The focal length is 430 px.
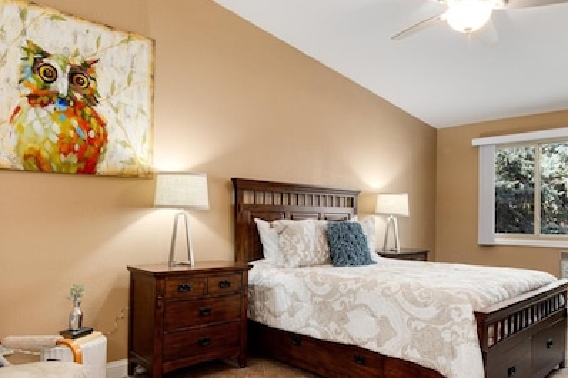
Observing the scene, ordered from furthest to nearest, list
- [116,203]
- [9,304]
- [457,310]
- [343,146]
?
[343,146] > [116,203] > [9,304] > [457,310]

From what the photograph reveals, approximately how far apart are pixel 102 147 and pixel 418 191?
4.45 metres

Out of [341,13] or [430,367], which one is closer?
[430,367]

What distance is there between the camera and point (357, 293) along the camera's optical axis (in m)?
2.84

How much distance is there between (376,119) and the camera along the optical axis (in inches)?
220

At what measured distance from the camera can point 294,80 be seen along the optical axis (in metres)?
4.69

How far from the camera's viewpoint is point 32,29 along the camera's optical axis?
3.05 metres

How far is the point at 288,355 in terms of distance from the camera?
334cm

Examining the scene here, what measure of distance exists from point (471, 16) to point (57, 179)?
2.97m

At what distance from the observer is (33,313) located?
293 cm

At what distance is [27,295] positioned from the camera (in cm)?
291

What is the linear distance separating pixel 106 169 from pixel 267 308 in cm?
165

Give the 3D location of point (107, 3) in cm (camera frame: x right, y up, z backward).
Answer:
(-131, 138, -346)

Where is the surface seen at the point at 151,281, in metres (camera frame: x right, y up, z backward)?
(-0.91, -0.65, -2.99)

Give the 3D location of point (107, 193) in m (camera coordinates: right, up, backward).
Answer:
(-1.32, -0.05, -3.34)

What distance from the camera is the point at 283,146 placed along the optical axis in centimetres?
454

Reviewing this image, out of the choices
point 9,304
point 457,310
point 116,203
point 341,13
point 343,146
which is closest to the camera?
point 457,310

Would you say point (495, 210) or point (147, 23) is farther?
point (495, 210)

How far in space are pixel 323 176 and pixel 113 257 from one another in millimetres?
2453

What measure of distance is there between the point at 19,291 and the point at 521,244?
5652mm

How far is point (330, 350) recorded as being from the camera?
2.99m

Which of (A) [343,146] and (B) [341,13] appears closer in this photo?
(B) [341,13]

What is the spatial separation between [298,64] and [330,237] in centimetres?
195
